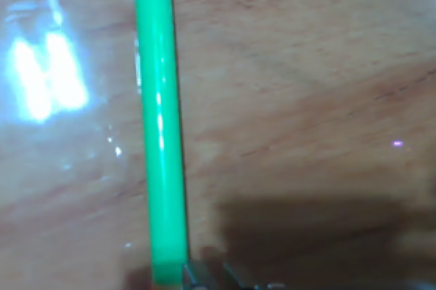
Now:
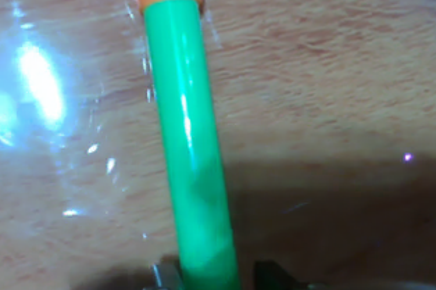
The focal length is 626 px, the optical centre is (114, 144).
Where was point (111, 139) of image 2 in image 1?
[107, 56]
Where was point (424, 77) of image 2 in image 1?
[319, 28]
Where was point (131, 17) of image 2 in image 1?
out of view
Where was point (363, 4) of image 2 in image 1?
out of view
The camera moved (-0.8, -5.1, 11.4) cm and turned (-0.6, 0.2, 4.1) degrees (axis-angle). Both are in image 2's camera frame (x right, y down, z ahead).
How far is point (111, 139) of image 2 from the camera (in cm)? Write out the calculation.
Same point in image 1: (107, 56)
Lens distortion: small
With the camera's turn undone = (107, 56) rotated by (0.6, -0.2, -4.1) degrees = (98, 50)
Parallax in y = 50 - 139 = -89 px
Pixels from centre = 50 - 144 = -94 px
Depth = (focal length * move down - pixels from centre * move ahead) / parallax = (626 * (-5.1) - (-94) * 11.4) / (-89) = (-3192.6 - (-1071.6)) / (-89) = -2121 / (-89) = 23.8 cm
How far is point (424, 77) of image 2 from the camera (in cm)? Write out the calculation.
Same point in image 1: (319, 28)
Lens distortion: small
With the camera's turn undone = (319, 28) rotated by (0.6, -0.2, -4.1) degrees = (308, 7)
Parallax in x = 308 - 424 = -116 px
Pixels from centre = 308 - 114 = 194 px
Depth = (focal length * move right - pixels from centre * move ahead) / parallax = (626 * (-0.8) - 194 * 11.4) / (-116) = (-500.8 - 2211.6) / (-116) = -2712.4 / (-116) = 23.4 cm
